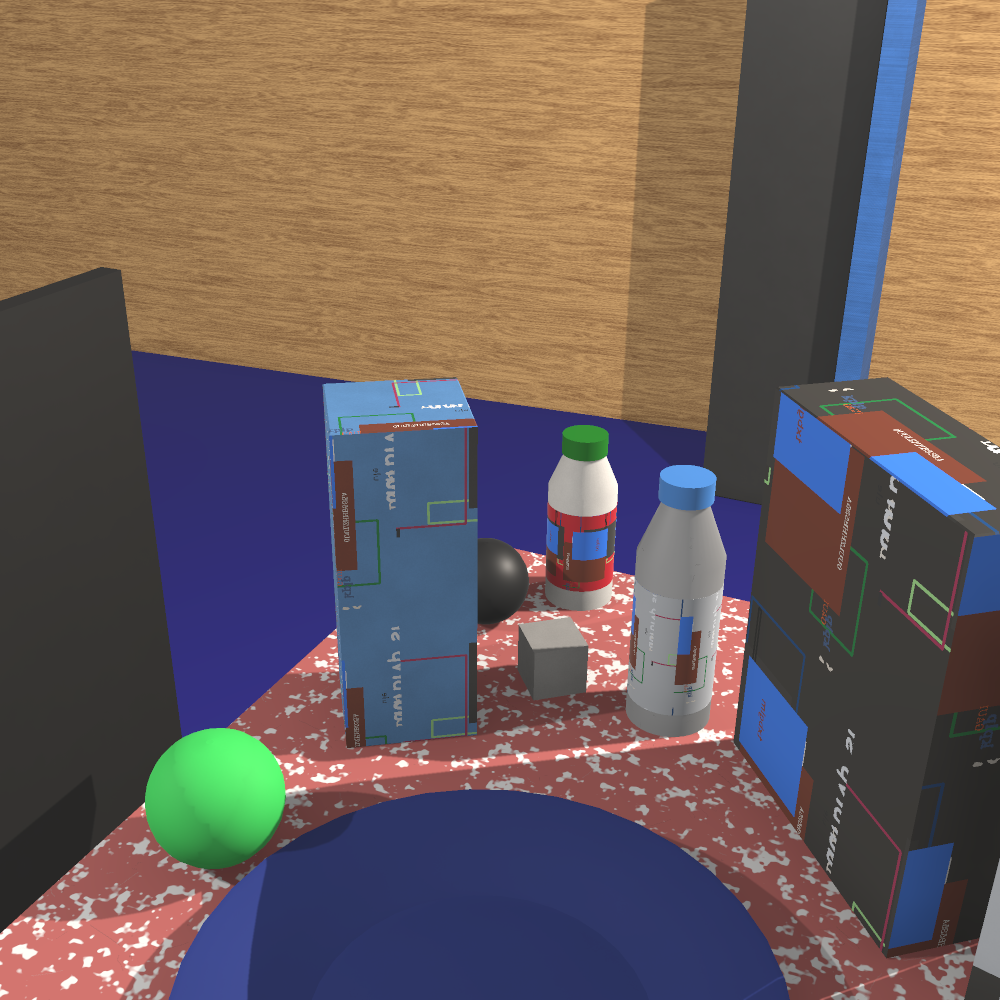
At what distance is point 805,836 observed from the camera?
602mm

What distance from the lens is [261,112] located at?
10.300ft

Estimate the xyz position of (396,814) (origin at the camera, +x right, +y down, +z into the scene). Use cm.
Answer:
(-5.1, 15.6, 59.1)

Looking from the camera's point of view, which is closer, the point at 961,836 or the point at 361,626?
the point at 961,836

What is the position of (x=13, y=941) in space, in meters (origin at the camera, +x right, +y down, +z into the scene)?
(-0.221, 0.201, 0.541)

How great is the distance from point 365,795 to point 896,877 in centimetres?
27.0

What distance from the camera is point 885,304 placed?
279.7cm

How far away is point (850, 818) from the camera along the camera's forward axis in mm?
555

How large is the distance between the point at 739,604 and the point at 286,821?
353 mm

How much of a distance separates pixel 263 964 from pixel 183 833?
73 millimetres

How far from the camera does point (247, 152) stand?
320.1 centimetres

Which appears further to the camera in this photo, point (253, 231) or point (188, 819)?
point (253, 231)

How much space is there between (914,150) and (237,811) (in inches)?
98.67

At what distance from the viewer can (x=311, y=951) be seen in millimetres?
529

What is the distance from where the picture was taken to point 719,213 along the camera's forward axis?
9.321 ft

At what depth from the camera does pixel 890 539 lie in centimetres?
49.8

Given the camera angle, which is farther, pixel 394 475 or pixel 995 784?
pixel 394 475
